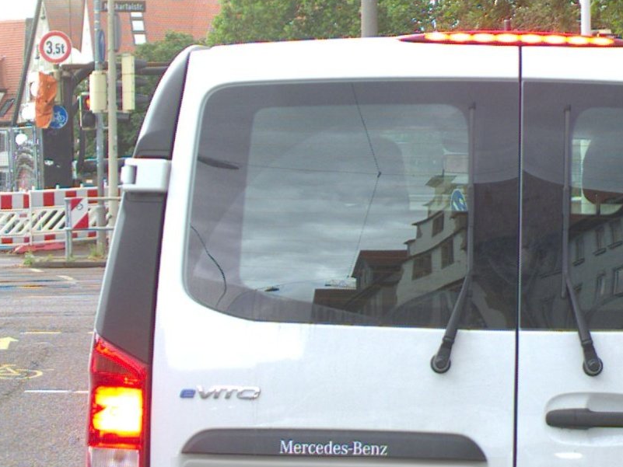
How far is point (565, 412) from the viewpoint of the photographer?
541 centimetres

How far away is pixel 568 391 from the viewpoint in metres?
5.41

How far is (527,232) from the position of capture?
17.5 ft

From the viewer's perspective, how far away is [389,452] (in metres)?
5.43

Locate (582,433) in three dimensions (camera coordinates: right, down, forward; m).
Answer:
(0.56, 0.41, 5.44)

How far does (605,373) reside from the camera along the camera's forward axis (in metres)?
5.36

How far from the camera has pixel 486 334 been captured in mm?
5439

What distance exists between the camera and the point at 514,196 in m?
5.50

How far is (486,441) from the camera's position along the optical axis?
543 cm

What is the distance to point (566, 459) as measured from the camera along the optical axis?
17.7 ft
